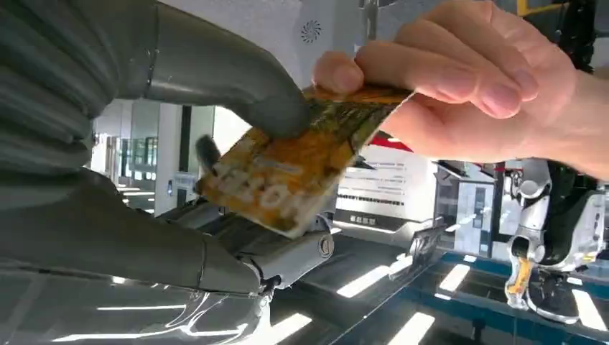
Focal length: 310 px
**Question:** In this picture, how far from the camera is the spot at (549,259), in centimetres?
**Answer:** 144.1cm or so.

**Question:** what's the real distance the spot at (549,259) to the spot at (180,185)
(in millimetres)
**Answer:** Approximately 3303mm.

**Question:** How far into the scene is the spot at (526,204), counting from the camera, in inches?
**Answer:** About 56.0in.

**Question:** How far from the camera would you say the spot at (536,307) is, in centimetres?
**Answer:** Somewhere near 158.9cm.

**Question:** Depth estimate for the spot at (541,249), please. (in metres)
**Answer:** It's about 1.405m away.

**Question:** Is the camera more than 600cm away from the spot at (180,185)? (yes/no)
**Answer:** no

